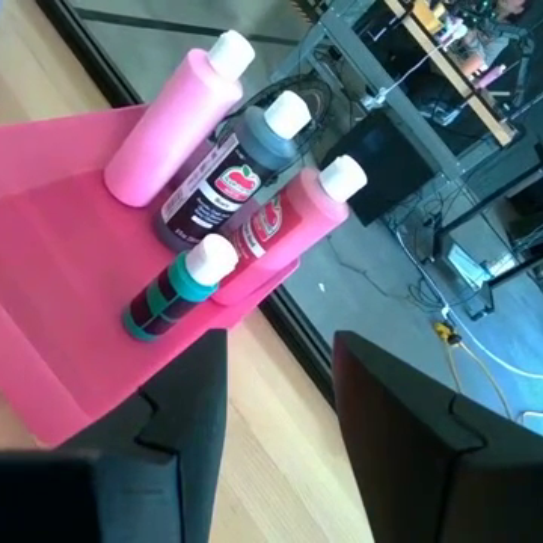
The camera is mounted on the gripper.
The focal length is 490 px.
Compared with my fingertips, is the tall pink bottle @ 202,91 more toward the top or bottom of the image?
The tall pink bottle @ 202,91 is nearer the top of the image than the fingertips.
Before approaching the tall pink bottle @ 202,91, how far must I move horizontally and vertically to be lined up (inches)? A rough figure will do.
Approximately 1 inch to the left and 2 inches up.
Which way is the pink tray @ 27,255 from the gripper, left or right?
Left, no doubt.
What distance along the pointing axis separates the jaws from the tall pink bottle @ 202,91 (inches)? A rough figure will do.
11 inches forward.
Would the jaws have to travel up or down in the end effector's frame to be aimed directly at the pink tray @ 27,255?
In gripper coordinates, the vertical direction toward the pink tray @ 27,255 is down.
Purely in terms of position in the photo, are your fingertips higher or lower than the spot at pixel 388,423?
The fingertips are higher in the photo.
